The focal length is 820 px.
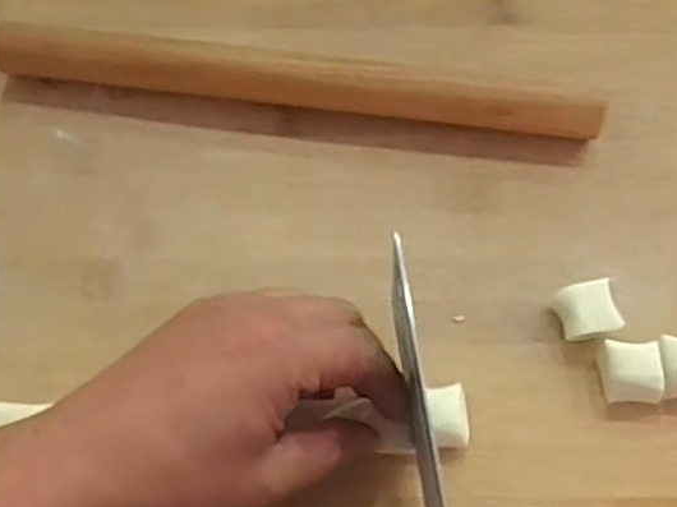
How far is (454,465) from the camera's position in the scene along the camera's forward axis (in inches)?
13.64

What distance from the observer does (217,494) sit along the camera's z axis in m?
0.275

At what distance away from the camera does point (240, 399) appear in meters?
0.270

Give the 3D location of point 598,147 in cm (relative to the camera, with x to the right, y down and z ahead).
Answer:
(12.9, -5.2, 40.5)

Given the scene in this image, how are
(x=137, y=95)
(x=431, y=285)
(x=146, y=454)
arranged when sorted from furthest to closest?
(x=137, y=95) > (x=431, y=285) > (x=146, y=454)

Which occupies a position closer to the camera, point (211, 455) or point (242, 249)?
point (211, 455)

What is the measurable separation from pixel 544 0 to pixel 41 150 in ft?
0.910

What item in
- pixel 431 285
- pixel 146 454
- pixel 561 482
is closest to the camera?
pixel 146 454

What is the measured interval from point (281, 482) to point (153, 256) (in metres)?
0.146

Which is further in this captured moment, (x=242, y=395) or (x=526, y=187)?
(x=526, y=187)

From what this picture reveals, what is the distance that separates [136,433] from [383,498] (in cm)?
12.4

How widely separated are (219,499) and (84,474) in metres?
0.046

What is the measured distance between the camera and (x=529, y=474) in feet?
1.125

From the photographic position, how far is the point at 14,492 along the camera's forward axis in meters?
0.256

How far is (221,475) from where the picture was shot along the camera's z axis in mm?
273

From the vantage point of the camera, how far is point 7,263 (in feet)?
1.260

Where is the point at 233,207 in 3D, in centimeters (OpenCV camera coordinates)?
(-5.2, -2.2, 39.9)

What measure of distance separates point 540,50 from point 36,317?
28.6cm

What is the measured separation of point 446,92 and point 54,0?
0.223m

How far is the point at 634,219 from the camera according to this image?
0.391 m

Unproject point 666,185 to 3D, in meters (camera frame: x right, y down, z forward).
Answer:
(0.159, -0.033, 0.398)

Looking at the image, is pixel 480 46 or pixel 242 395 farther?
pixel 480 46

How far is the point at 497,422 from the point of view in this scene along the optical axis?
0.353 meters
